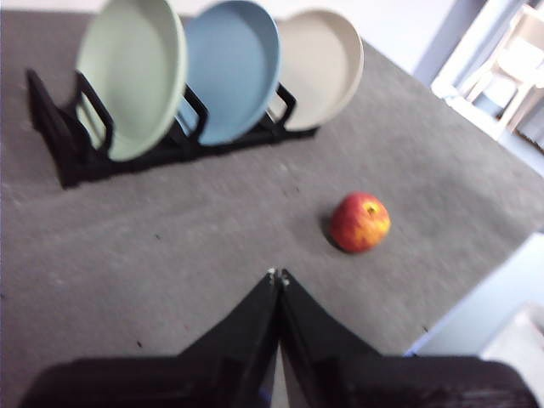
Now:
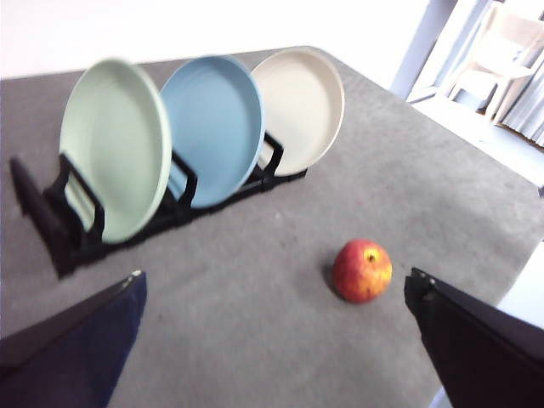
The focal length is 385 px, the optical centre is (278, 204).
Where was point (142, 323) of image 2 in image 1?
[139, 239]
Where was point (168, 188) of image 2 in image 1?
[178, 122]
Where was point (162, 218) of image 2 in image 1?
[169, 151]
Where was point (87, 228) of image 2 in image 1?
[94, 145]
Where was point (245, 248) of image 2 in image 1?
[247, 190]
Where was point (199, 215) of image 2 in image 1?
[205, 154]
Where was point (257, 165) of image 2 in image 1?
[268, 115]
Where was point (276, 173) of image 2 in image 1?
[286, 127]
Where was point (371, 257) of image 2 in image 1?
[371, 209]
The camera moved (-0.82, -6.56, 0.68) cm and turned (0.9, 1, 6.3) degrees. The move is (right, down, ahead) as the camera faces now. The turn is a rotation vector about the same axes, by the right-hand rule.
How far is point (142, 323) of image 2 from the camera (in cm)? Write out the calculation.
Match in image 1: (139, 239)
Lens distortion: small
Corrected for the turn = (139, 239) rotated by (-0.9, -1, -6.3) degrees = (136, 261)
Parallax in y = 261 - 323 = -62 px
Pixels from centre = 261 - 204 = 57 px
Depth = (focal length * move down - pixels from centre * move ahead) / parallax = (385 * (-6.56) - 57 * 0.68) / (-62) = (-2525.6 - 38.76) / (-62) = -2564.36 / (-62) = 41.4 cm
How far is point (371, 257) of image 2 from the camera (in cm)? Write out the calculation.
Match in image 1: (371, 209)
Lens distortion: small
Corrected for the turn = (371, 209) rotated by (-0.9, -1, -6.3) degrees = (364, 205)
Parallax in y = 205 - 257 = -52 px
Pixels from centre = 205 - 204 = 1 px
Depth = (focal length * move down - pixels from centre * move ahead) / parallax = (385 * (-6.56) - 1 * 0.68) / (-52) = (-2525.6 - 0.68) / (-52) = -2526.28 / (-52) = 48.6 cm
